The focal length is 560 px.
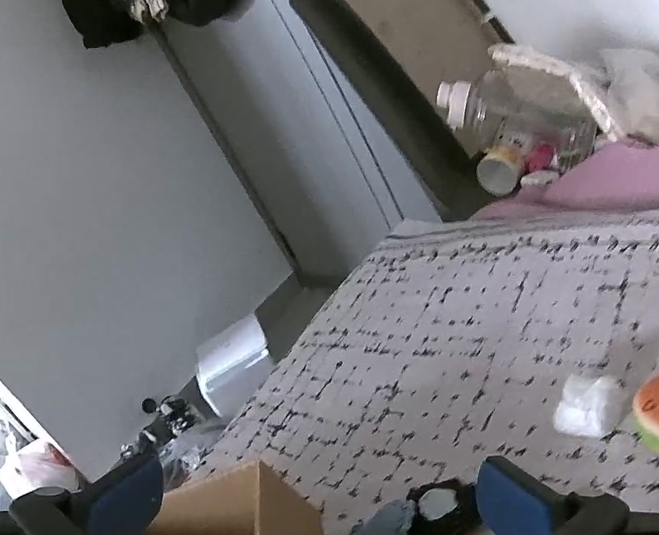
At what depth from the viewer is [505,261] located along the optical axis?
1.805ft

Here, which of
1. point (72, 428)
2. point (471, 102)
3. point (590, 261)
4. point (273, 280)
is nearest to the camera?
point (590, 261)

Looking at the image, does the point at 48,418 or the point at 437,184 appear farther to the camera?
the point at 48,418

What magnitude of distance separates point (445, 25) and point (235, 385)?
3.134ft

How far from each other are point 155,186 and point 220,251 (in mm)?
281

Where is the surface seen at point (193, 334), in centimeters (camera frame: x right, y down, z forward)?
(-38.8, 18.8, 156.2)

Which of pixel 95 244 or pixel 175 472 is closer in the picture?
pixel 175 472

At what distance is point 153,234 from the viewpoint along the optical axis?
1486 millimetres

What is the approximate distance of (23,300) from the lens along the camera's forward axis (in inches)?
47.96

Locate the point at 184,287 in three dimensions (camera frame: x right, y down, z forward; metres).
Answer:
(-0.410, 0.052, 1.546)

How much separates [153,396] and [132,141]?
0.702m

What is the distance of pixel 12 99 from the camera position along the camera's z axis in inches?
46.75

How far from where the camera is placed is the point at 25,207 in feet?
4.024

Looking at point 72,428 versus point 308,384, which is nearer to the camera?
point 308,384

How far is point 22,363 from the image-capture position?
47.52 inches

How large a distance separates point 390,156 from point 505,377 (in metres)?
0.969

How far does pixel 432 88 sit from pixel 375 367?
0.451m

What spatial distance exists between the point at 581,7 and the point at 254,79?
85.6 centimetres

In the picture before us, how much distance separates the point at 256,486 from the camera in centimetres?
33.0

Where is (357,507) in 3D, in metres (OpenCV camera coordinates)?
(0.022, 0.182, 0.398)

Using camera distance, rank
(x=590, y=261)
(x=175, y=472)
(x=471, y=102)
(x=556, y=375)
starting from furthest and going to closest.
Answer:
(x=175, y=472) > (x=471, y=102) > (x=590, y=261) > (x=556, y=375)

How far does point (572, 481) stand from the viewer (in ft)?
1.066

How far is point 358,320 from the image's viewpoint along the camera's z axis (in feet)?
1.964
